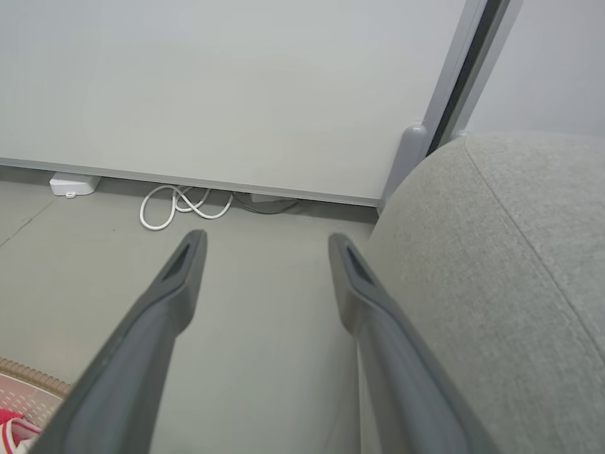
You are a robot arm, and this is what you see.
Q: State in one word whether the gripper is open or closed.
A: Open
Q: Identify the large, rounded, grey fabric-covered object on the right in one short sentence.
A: It looks like a piece of upholstered furniture, such as a sofa or padded seat.
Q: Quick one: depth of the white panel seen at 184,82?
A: 51.4 cm.
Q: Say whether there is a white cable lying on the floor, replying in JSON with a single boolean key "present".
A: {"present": true}
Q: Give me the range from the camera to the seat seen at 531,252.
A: 17.4 cm.
